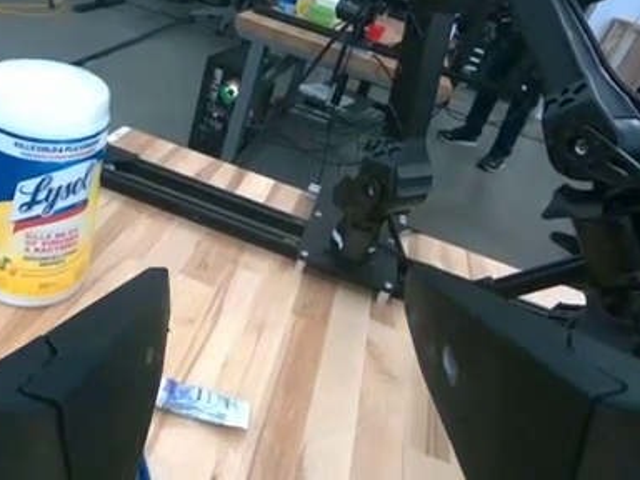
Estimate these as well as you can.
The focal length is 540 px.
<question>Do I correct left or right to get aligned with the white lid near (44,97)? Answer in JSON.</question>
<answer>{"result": "left"}</answer>
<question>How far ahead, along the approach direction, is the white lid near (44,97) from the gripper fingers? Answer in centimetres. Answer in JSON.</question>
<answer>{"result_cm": 33.2}</answer>
